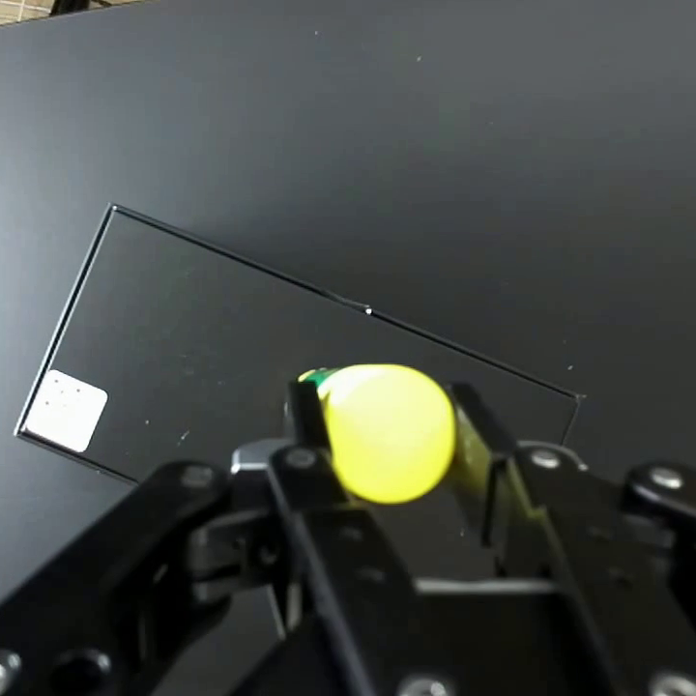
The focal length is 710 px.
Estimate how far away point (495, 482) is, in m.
0.135
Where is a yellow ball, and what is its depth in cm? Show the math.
Position in the image: (389, 409)
Opposite edges: (378, 364), (406, 501)
Apparent size = √((406 − 378)² + (501 − 364)²) = 140 px
True size ≈ 3.0 cm
Depth = focal length × true size / apparent size = 710 × 3.0 / 140 = 15.2 cm
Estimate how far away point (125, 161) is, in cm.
35.5
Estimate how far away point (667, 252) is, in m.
0.344
